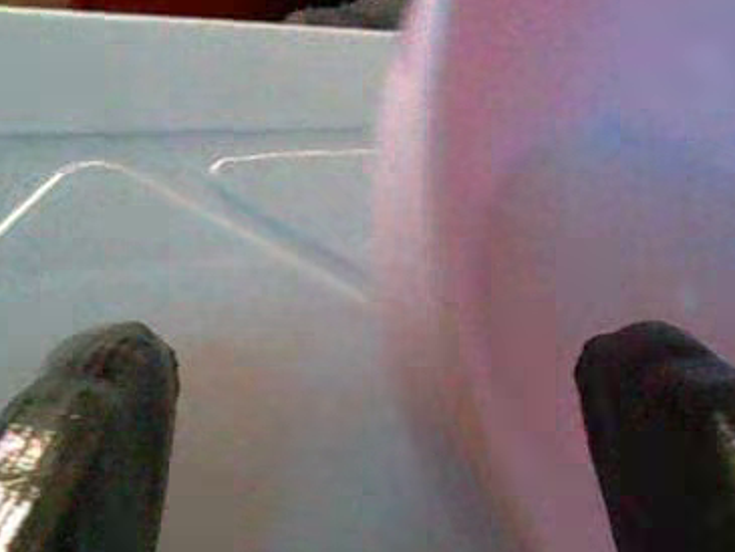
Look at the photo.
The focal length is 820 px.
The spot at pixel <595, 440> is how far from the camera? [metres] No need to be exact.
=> 0.09 metres
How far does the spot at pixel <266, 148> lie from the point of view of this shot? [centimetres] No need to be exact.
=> 15 centimetres
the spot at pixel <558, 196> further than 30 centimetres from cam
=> Nope
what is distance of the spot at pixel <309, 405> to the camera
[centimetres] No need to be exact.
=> 12 centimetres
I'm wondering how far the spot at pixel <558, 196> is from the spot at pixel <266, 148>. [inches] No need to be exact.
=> 2 inches
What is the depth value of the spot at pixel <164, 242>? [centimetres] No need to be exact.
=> 13 centimetres
